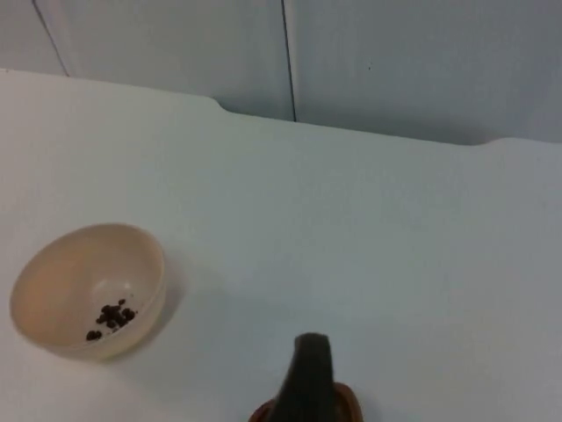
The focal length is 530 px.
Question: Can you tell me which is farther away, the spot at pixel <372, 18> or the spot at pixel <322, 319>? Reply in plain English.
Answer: The spot at pixel <372, 18> is the more distant one.

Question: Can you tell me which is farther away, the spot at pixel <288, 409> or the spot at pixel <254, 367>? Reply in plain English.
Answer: The spot at pixel <254, 367> is the more distant one.

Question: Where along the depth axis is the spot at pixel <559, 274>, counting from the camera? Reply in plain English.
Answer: Approximately 53.7 cm.

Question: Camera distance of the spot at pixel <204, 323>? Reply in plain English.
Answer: Looks like 53.9 cm.

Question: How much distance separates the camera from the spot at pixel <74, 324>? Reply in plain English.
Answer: Close to 54.4 cm.

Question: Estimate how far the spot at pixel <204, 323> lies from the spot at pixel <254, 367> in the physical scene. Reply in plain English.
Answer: I get 7.4 cm.

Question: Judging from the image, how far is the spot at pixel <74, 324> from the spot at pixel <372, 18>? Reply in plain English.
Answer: Straight line: 47.7 cm.

